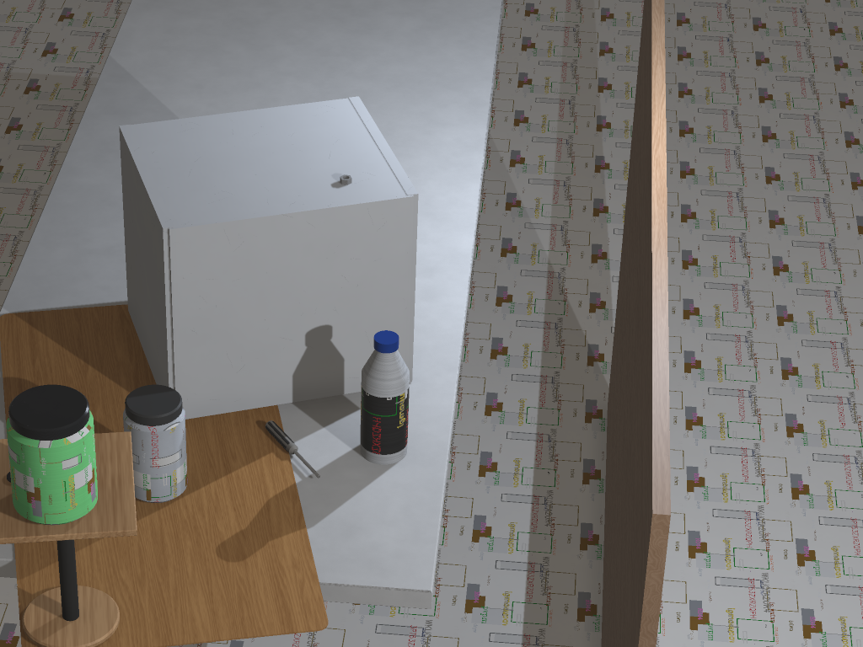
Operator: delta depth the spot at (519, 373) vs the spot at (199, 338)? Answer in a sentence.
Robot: The spot at (519, 373) sits deeper in the scene than the spot at (199, 338), by 5ft.
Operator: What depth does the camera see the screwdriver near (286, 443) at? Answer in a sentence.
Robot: The distance between the camera and the screwdriver near (286, 443) comes out to 9ft.
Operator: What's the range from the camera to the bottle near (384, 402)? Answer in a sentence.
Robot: From the lens, the bottle near (384, 402) is about 9ft away.
